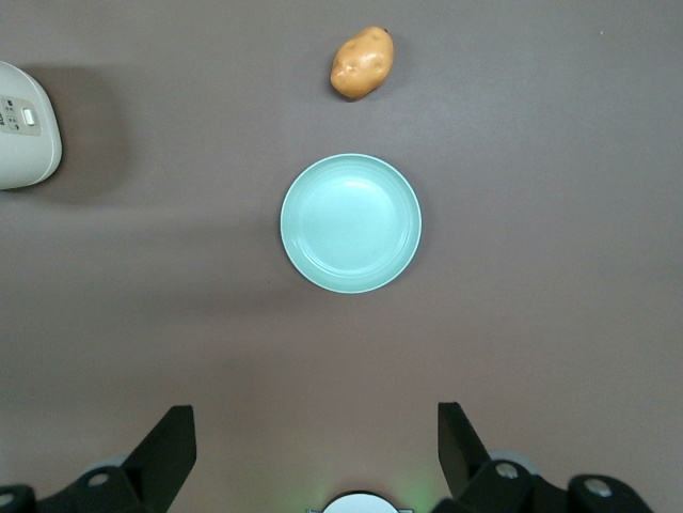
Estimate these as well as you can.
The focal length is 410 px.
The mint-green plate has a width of 0.199 m.
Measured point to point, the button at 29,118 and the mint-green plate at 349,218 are 0.427 m apart.
